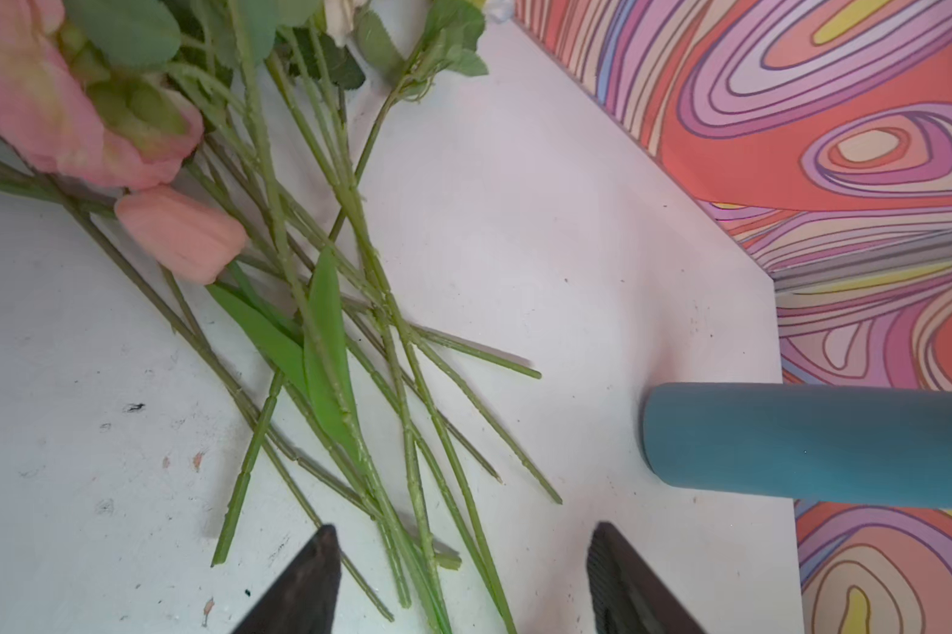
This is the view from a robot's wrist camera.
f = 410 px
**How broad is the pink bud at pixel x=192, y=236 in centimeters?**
Approx. 2.8 cm

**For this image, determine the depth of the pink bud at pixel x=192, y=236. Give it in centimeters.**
Approx. 17.2 cm

